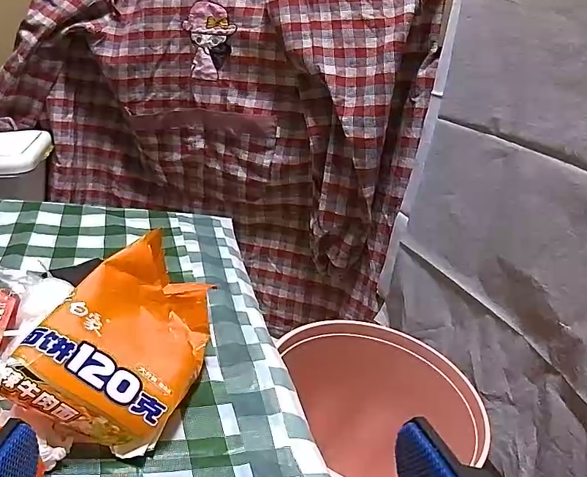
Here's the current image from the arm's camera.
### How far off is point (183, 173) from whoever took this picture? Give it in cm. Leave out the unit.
87.4

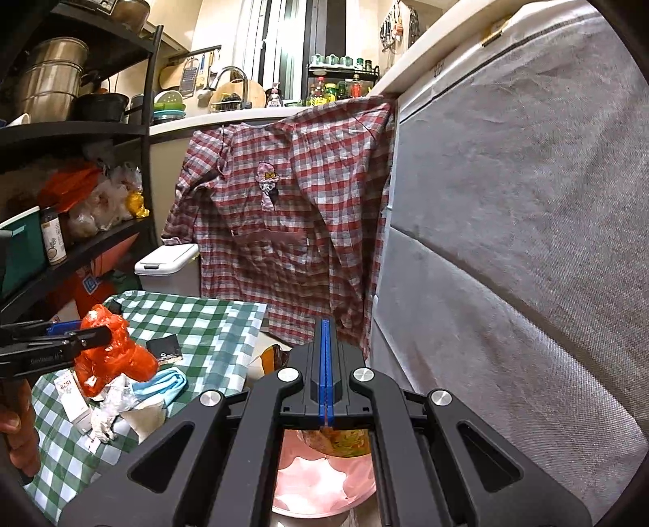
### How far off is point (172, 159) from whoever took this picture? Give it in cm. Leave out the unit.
75.4

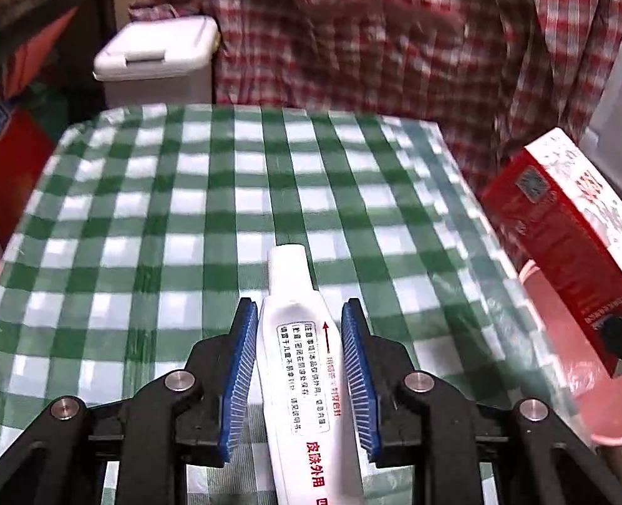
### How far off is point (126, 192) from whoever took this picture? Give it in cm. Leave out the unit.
33.6

